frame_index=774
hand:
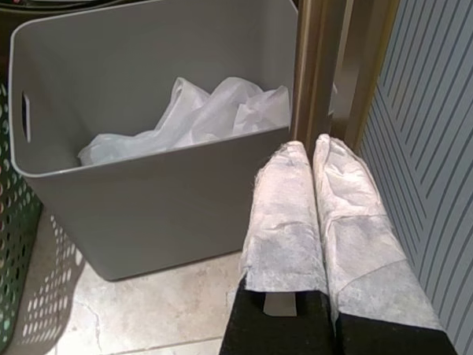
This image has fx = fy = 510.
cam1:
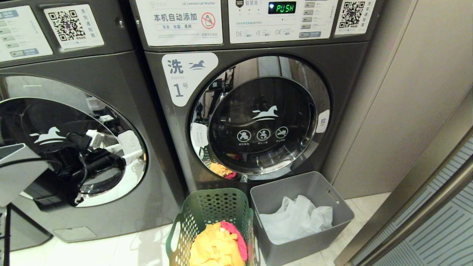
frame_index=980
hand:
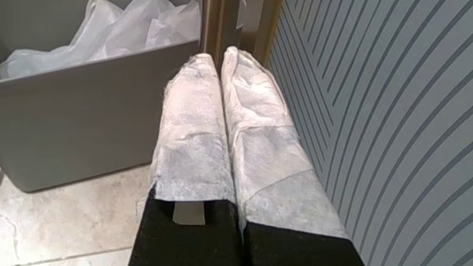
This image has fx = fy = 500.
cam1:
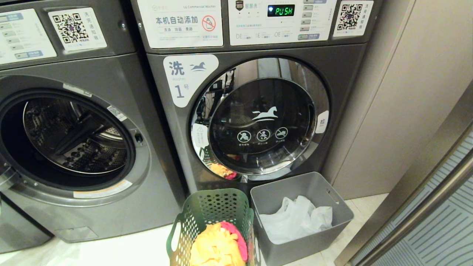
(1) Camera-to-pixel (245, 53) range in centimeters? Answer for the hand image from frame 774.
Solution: about 78.0 cm
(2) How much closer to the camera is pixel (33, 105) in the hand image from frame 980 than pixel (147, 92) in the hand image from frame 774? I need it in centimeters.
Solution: 24.6 cm
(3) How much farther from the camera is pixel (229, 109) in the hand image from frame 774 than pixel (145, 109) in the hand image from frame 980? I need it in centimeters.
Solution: 13.4 cm
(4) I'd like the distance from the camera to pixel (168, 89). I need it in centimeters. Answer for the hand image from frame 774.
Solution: about 80.1 cm
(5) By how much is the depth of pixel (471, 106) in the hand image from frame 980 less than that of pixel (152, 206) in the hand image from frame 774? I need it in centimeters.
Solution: 41.0 cm
